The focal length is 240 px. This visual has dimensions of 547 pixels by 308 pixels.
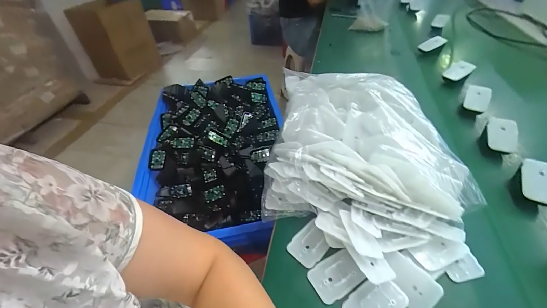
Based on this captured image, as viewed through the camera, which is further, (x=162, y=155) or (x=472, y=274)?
(x=162, y=155)

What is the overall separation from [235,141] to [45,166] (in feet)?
1.65

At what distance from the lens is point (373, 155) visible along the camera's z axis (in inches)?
14.06

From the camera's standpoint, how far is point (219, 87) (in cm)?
80.6

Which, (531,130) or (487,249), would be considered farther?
(531,130)

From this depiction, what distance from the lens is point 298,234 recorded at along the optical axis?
1.143ft

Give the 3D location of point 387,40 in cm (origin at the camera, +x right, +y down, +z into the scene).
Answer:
(37.7, -37.4, 80.5)

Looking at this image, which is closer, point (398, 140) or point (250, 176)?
point (398, 140)

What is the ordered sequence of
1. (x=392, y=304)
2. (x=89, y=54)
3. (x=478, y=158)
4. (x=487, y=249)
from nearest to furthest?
(x=392, y=304) → (x=487, y=249) → (x=478, y=158) → (x=89, y=54)

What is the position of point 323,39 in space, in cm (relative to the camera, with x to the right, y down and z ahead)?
(15.0, -34.2, 73.0)

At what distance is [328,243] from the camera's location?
13.07 inches

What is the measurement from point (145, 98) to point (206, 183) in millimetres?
1428

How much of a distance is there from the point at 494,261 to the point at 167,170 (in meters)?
0.66

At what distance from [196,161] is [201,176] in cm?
5.1

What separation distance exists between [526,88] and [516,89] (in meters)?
0.04

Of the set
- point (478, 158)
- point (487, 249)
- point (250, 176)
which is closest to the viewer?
point (487, 249)

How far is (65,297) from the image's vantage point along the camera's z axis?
16.1cm

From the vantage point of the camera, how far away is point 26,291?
0.15 metres

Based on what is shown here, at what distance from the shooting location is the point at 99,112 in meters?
1.67

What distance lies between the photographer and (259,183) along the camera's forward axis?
61.3 cm

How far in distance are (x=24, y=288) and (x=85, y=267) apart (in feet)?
0.10

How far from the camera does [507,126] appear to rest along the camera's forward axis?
0.42 m

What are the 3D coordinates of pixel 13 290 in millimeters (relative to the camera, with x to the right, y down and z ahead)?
(-154, 81, 144)
